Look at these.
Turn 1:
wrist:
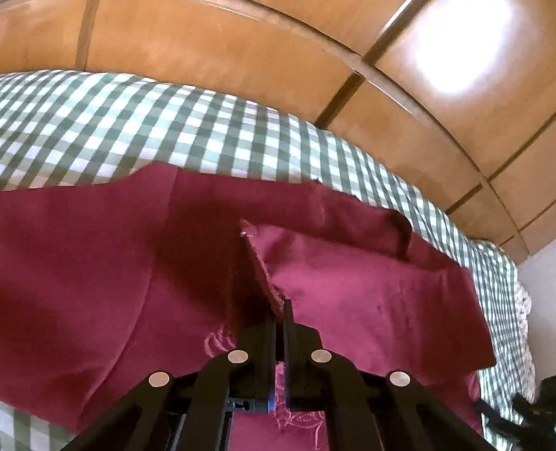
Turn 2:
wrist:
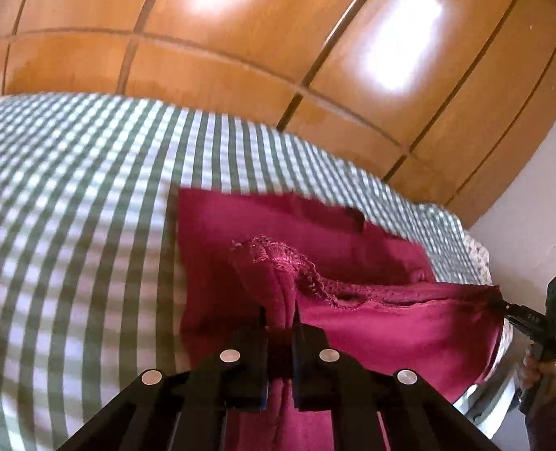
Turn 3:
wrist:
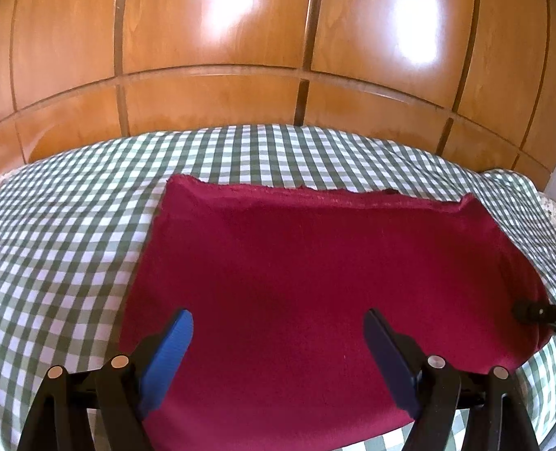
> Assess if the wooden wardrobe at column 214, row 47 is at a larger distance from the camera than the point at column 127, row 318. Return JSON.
{"value": true}
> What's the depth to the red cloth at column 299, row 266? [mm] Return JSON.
{"value_mm": 197}
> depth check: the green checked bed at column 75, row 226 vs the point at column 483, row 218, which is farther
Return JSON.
{"value": "point at column 483, row 218"}
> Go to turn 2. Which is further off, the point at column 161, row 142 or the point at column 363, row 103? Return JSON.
{"value": "point at column 363, row 103"}
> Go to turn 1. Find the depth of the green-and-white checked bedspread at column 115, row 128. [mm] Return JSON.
{"value_mm": 191}
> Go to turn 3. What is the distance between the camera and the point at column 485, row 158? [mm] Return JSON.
{"value_mm": 566}
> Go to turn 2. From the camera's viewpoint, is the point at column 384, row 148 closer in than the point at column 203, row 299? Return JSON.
{"value": false}
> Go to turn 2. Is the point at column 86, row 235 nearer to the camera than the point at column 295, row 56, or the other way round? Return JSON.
{"value": "point at column 86, row 235"}
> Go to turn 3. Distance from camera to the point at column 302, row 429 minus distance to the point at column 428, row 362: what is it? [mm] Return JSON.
{"value_mm": 39}
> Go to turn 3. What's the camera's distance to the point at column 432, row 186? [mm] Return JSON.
{"value_mm": 395}
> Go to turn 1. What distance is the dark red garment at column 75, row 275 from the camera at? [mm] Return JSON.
{"value_mm": 109}
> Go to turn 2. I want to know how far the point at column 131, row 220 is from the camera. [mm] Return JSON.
{"value_mm": 228}
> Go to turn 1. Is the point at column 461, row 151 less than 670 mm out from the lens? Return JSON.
{"value": true}
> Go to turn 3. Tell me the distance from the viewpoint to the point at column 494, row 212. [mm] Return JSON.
{"value_mm": 400}
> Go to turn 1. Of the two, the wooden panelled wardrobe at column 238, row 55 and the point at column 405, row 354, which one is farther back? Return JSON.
{"value": "wooden panelled wardrobe at column 238, row 55"}
